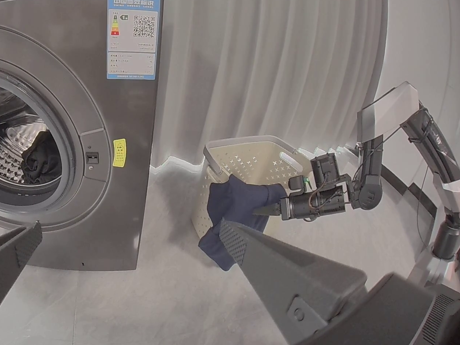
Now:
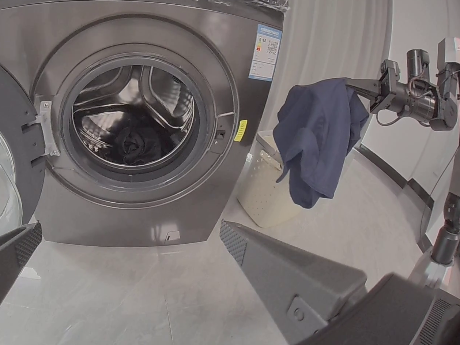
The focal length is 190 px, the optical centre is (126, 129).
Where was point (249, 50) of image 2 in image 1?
[95, 38]
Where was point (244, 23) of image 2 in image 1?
[82, 0]
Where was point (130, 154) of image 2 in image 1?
[34, 172]
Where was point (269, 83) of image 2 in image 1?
[152, 82]
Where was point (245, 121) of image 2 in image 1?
[122, 140]
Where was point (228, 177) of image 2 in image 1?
[126, 208]
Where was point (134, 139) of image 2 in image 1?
[34, 156]
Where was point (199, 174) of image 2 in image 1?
[85, 203]
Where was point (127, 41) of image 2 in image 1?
out of view
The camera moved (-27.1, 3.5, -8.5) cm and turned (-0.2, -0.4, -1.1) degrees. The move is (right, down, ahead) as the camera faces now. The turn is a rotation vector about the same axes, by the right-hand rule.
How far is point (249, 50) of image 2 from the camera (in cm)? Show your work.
In image 1: (95, 38)
Lens distortion: too large to triangulate
Estimated depth ~ 31.5 cm
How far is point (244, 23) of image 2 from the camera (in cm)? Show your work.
In image 1: (82, 0)
Lens distortion: too large to triangulate
Estimated depth ~ 29.1 cm
